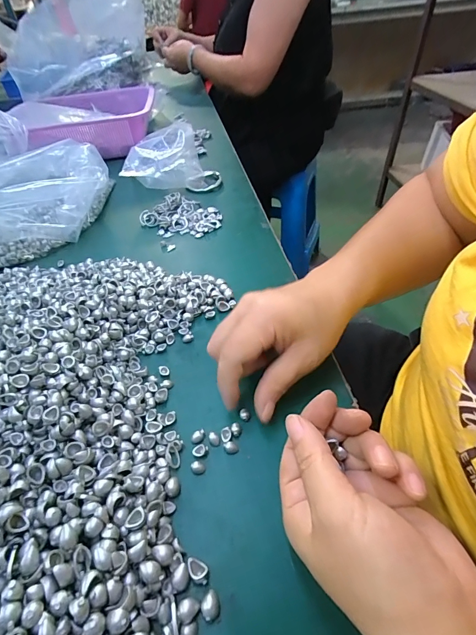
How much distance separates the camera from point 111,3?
37.90 inches

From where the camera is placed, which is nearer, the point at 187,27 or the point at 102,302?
the point at 102,302

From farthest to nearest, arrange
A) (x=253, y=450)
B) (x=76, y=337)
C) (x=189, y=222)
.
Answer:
(x=189, y=222) → (x=76, y=337) → (x=253, y=450)

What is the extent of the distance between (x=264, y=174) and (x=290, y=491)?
1.013 metres

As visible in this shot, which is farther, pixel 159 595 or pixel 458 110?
pixel 458 110

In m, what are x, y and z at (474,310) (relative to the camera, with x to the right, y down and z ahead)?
(0.134, -0.005, 0.208)

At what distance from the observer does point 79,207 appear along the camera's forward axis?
0.435m

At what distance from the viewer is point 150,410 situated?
0.866ft

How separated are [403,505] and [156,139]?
21.25 inches

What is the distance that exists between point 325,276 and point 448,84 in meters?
1.489

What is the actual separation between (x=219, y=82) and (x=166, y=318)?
809 millimetres

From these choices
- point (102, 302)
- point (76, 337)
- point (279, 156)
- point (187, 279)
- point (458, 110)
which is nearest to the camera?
point (76, 337)

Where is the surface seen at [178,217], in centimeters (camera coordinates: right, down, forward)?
(-8.4, -14.1, 46.3)

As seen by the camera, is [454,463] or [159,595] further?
[454,463]

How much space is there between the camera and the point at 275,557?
20.4 centimetres

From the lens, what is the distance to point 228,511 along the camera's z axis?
0.729 feet

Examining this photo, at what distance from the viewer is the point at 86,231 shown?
467mm

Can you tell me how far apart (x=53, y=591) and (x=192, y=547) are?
75 mm

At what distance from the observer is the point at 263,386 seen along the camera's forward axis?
9.80 inches

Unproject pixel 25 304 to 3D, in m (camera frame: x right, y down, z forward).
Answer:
(-0.202, -0.013, 0.307)

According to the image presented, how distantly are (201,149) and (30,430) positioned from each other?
56.7cm

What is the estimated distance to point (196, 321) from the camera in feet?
1.100

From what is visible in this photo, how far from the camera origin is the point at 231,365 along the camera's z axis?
0.237m
